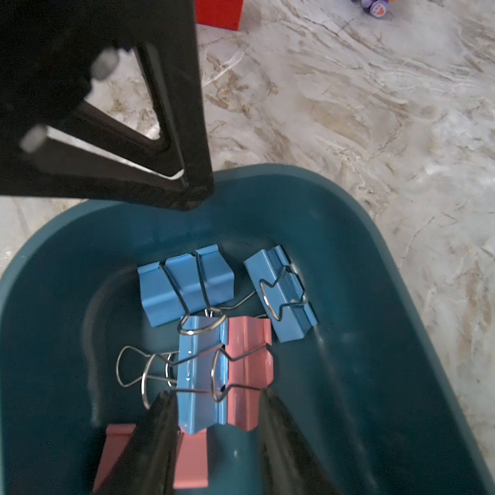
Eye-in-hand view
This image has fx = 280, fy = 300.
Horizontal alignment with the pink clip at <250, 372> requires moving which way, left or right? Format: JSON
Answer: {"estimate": "right"}
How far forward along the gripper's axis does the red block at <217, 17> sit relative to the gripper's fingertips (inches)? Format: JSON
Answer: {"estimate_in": 9.1}
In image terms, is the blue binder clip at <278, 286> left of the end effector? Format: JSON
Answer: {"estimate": false}
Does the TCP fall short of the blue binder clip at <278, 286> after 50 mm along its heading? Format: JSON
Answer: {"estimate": true}
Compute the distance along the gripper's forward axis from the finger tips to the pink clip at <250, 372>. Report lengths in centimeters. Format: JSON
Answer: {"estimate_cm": 4.0}
